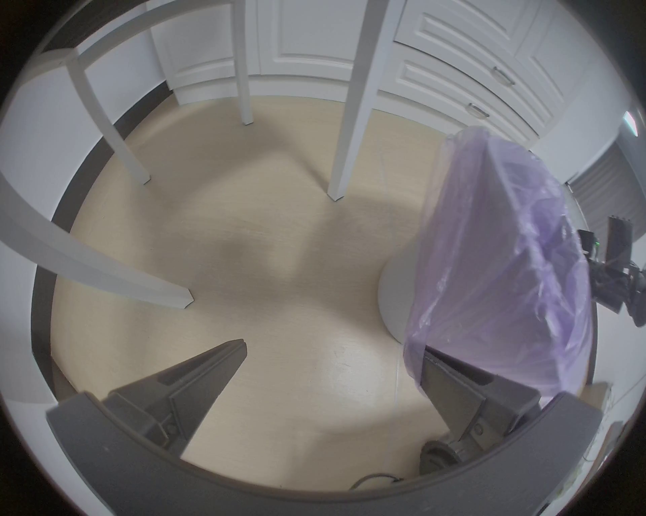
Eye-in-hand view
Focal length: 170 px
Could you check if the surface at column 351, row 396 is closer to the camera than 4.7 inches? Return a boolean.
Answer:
false
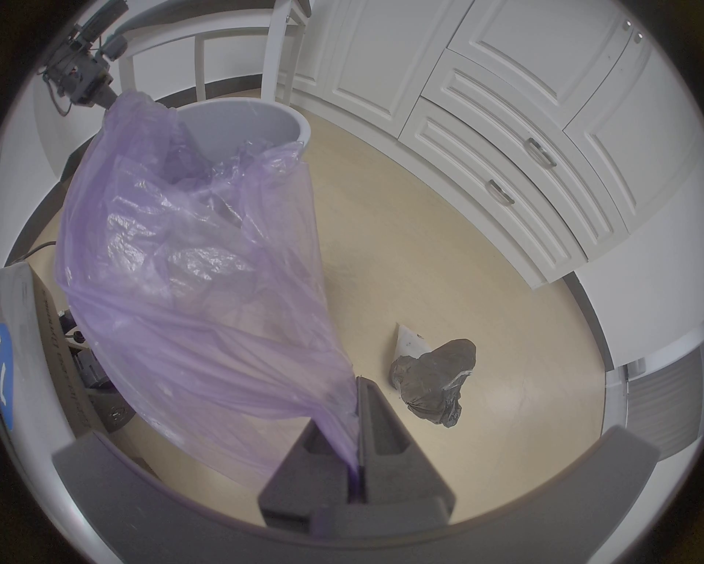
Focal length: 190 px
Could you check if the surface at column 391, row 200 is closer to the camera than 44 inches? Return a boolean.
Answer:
true
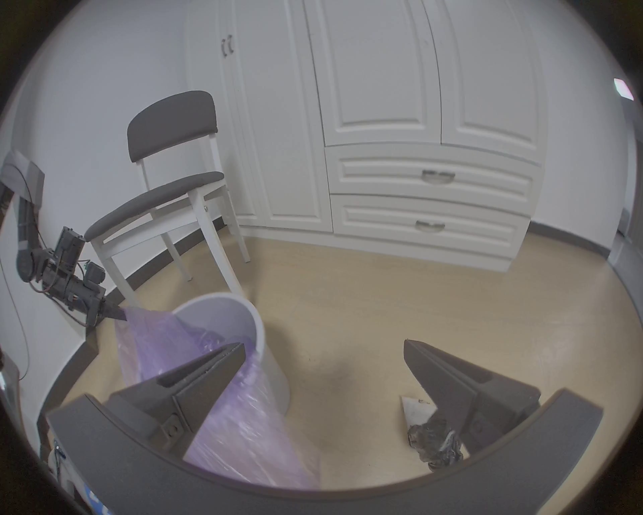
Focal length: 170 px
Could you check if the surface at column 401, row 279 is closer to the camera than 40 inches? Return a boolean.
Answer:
true
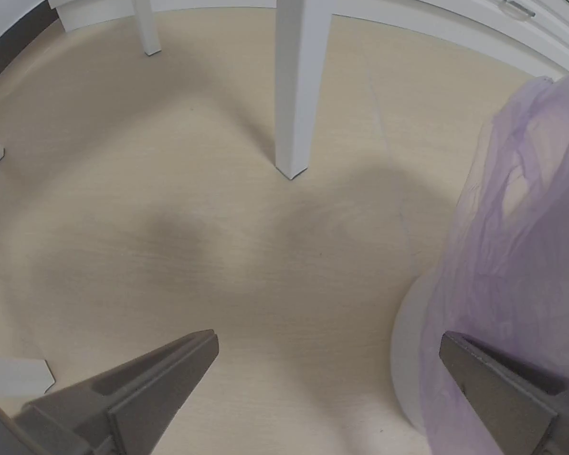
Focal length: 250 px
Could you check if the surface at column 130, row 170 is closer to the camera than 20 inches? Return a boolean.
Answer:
true
